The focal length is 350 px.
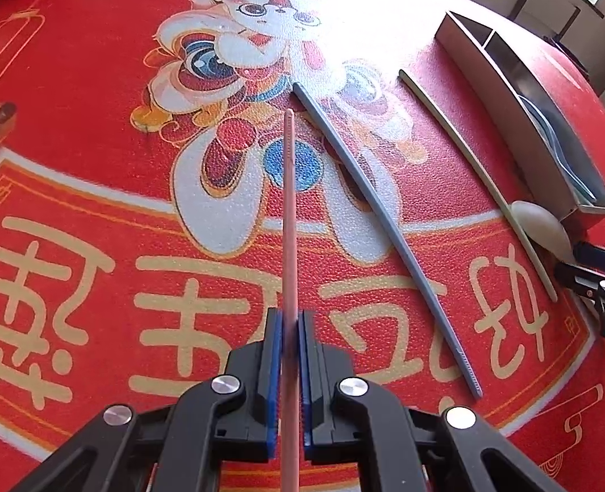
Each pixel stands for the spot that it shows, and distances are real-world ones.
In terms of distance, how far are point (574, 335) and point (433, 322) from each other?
0.14 m

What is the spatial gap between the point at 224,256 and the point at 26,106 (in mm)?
178

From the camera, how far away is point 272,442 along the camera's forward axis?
0.225 ft

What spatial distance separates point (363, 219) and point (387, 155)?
5.7 centimetres

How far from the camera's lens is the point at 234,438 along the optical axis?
6.7 cm

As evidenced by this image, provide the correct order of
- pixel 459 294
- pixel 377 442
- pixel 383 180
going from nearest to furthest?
1. pixel 377 442
2. pixel 459 294
3. pixel 383 180

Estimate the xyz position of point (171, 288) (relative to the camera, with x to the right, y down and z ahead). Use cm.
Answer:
(-5.8, 1.9, 14.8)

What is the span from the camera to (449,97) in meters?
0.28

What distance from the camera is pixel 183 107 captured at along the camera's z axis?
196mm

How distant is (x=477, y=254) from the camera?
0.20m

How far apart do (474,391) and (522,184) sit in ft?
0.61

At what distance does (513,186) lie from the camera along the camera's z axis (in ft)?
0.81

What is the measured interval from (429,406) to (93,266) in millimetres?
173

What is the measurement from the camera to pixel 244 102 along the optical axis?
21.0 cm

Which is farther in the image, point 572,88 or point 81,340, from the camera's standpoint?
point 572,88

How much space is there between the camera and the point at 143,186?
0.545 ft

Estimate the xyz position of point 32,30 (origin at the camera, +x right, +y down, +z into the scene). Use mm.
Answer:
(-247, -195, 202)

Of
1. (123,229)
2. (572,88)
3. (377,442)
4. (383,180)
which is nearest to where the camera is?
(377,442)

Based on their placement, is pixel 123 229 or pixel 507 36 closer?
pixel 123 229

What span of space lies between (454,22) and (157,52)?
30.8 cm

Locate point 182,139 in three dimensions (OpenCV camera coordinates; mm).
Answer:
(-68, -61, 185)

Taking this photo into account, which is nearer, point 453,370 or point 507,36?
point 453,370

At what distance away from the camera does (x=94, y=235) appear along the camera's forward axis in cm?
14.8
